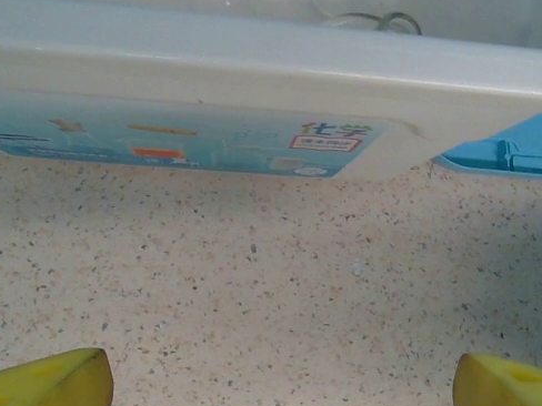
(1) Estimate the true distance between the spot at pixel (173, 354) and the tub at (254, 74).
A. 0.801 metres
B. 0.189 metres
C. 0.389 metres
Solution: B
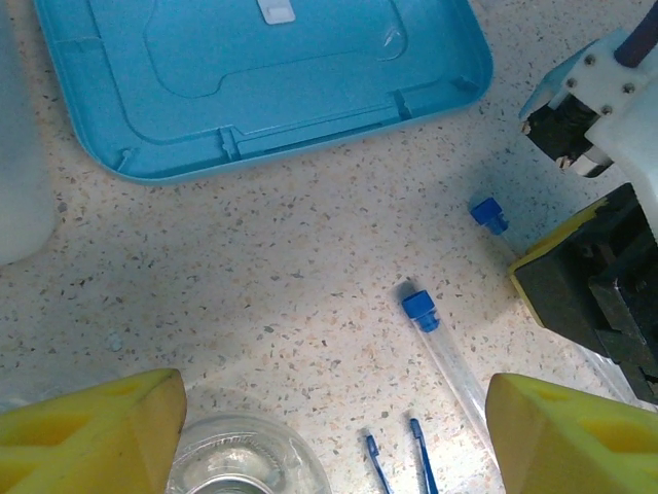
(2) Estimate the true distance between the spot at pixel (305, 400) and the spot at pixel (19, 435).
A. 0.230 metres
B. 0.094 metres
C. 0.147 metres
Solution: C
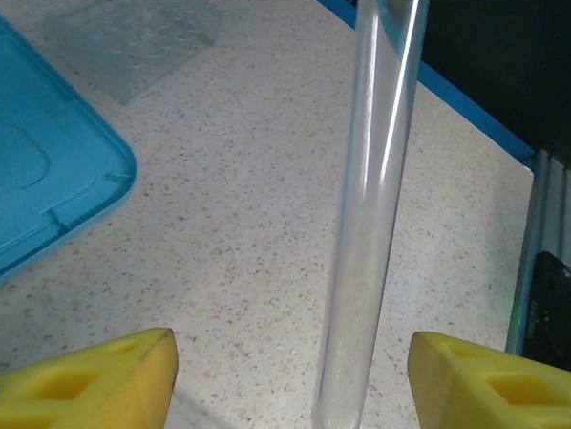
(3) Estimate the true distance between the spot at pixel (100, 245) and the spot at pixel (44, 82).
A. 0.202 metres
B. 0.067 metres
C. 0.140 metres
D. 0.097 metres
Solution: C
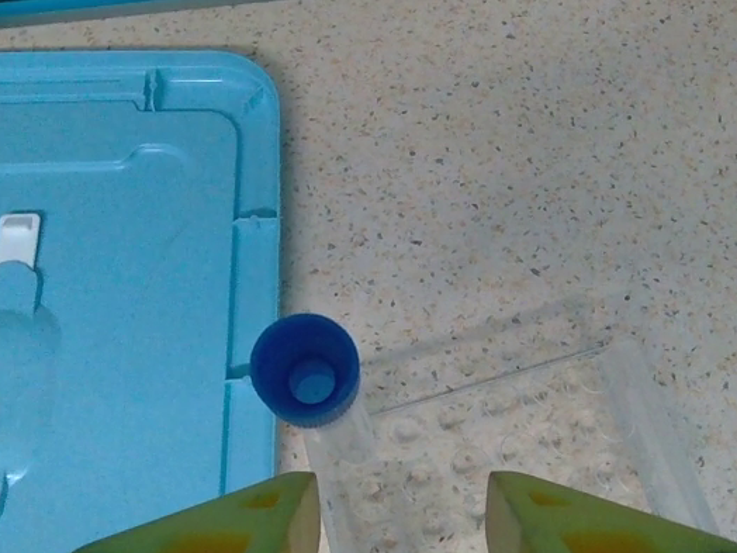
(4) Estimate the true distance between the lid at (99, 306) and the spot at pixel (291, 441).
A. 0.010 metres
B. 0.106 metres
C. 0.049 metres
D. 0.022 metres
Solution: B
